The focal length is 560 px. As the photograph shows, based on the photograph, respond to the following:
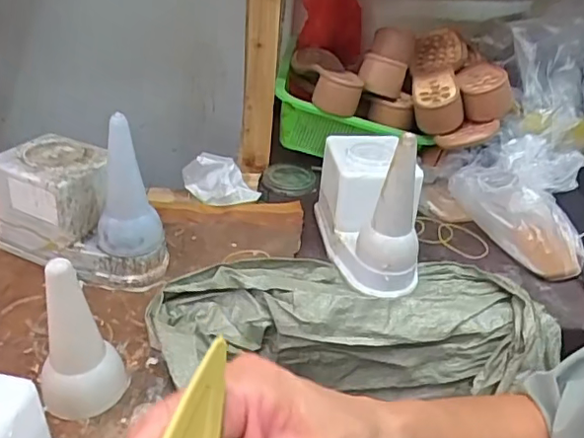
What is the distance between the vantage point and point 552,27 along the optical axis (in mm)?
790

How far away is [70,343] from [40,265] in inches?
8.46

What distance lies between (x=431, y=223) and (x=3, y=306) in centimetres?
53.1

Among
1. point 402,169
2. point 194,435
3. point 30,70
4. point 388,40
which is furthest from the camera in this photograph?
point 30,70

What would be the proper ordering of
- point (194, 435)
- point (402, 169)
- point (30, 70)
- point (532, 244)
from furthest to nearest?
point (30, 70)
point (532, 244)
point (402, 169)
point (194, 435)

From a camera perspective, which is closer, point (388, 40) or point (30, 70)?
point (388, 40)

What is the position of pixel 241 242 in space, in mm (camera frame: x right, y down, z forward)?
(-64, 29, 700)

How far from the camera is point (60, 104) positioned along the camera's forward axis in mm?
1196

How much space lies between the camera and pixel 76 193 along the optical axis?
0.596m

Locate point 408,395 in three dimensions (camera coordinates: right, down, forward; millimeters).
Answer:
(129, 195, 618)

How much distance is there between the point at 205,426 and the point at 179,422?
11 millimetres

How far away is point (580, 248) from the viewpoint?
0.688m

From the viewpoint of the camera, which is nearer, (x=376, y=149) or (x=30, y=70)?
(x=376, y=149)

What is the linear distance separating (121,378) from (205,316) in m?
0.112

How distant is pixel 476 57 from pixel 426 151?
163mm

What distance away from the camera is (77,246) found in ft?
2.009

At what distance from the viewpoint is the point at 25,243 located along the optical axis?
64.2 cm

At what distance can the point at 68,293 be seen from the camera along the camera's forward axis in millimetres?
431

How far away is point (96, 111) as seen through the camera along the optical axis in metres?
1.194

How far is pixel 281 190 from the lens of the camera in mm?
816

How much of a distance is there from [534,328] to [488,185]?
0.582 ft

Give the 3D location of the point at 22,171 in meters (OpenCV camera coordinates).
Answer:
(-0.291, -0.052, 0.596)

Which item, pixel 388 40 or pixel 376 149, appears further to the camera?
pixel 388 40
